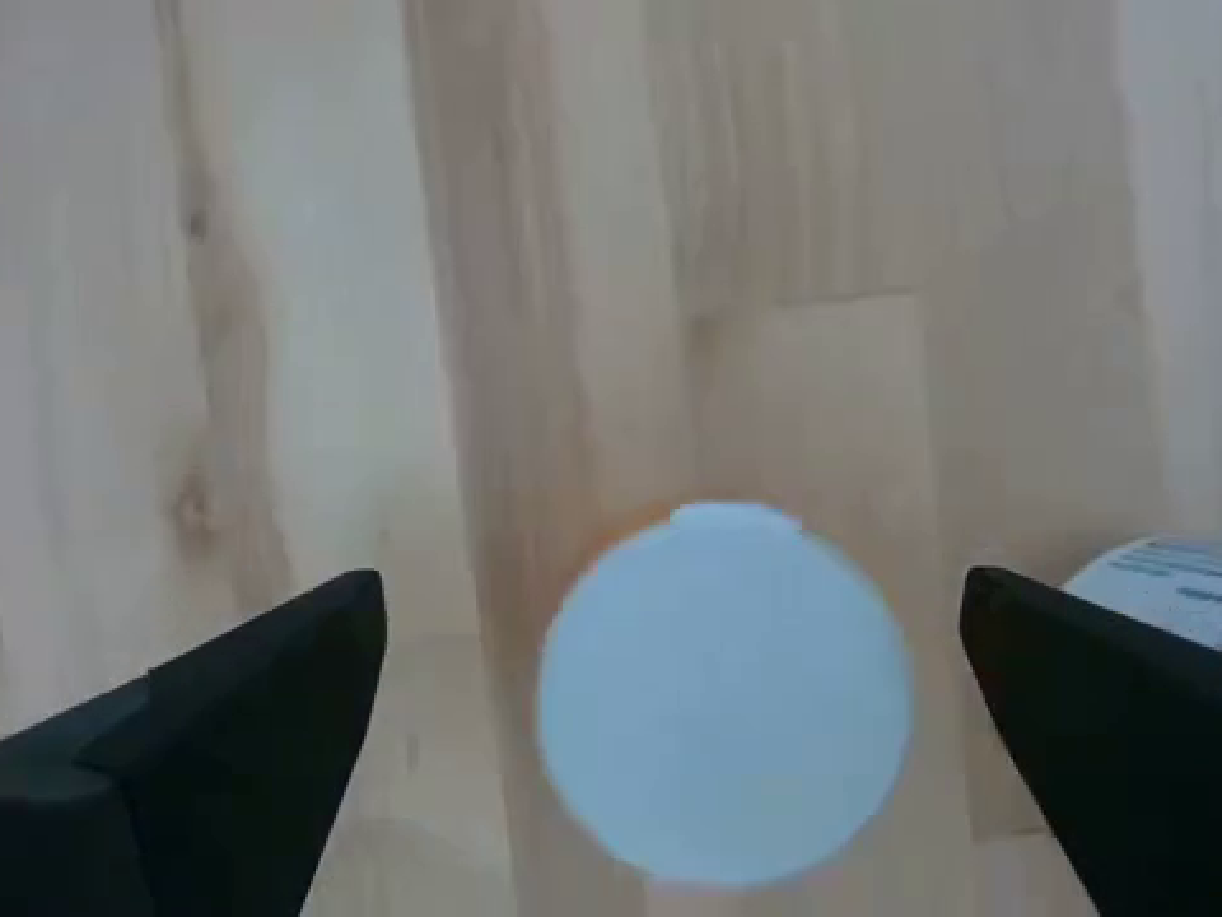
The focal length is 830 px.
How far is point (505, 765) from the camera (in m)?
0.16
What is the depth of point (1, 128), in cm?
15.6
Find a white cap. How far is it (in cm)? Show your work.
Location: (726, 704)
Endpoints: (593, 569), (855, 832)
Apparent span = sqrt((855 - 593)^2 + (832 - 569)^2) = 371 px
Physical span: about 4.8 cm
Distance from the camera = focal length * physical span / apparent span = 830 * 4.8 / 371 = 10.7 cm
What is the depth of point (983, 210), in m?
0.17
